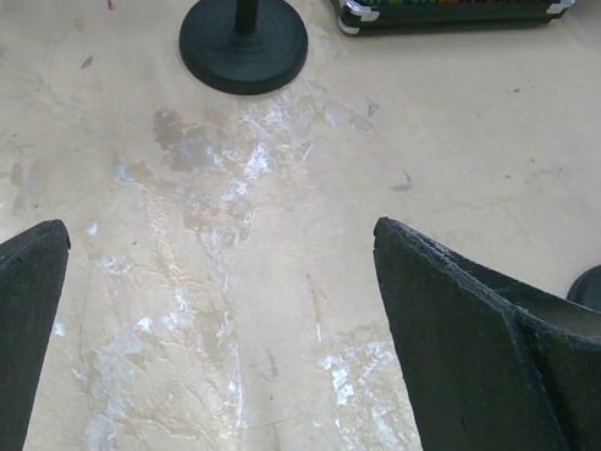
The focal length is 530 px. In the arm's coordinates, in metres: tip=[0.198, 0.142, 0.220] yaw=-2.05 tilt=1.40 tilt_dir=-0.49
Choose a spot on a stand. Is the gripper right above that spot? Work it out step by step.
Stand: pixel (244, 32)
Going straight down, the gripper lands at: (205, 400)
Offset right in the picture ≈ 0.027 m
Offset up in the picture ≈ 0.275 m
Picture right, in the arm's axes = (cos(yaw), sin(yaw)) = (cos(-2.05), sin(-2.05)) = (-0.461, -0.887)
Picture up, in the arm's axes = (-sin(yaw), cos(yaw)) = (0.887, -0.461)
Move = offset right × picture right + offset up × picture up = 0.027 × (-0.461, -0.887) + 0.275 × (0.887, -0.461) = (0.231, -0.151) m
New position = tip + move = (0.198, 0.142) + (0.231, -0.151) = (0.429, -0.009) m
Length of the move = √(0.231² + (-0.151)²) = 0.276 m
Lined up (within 0.02 m)? 0.276 ≥ 0.02, so no
